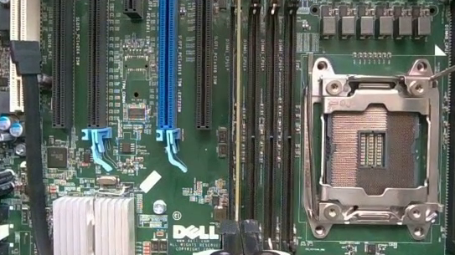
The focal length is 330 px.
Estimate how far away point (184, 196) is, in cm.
19.2
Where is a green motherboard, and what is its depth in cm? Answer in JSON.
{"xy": [137, 165], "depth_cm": 19.3}
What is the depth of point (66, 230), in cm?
18.4
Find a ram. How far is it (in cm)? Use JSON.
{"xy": [237, 106], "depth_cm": 18.5}
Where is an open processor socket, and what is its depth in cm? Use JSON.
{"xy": [375, 144], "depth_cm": 18.6}
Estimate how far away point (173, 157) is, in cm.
17.8
